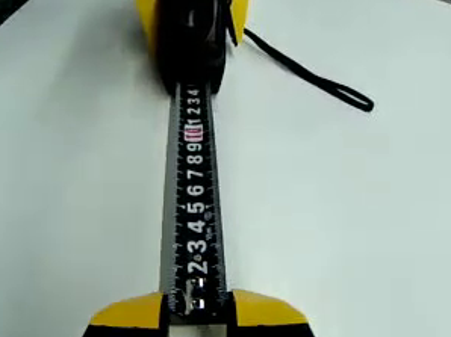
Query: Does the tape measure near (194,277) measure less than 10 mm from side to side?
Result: no
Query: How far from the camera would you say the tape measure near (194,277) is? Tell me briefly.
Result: Looks like 125 mm.
